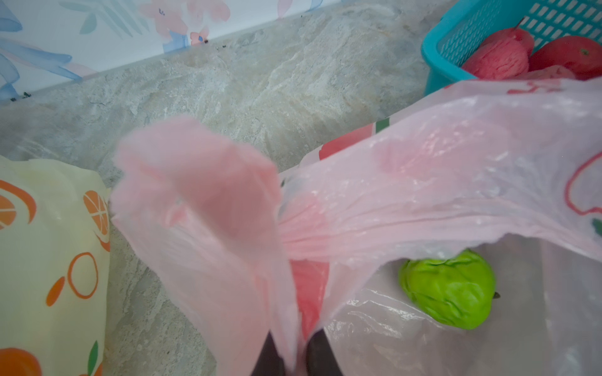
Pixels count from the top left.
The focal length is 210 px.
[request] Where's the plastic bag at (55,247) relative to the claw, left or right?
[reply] left
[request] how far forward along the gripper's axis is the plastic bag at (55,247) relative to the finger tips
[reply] roughly 2.3 inches
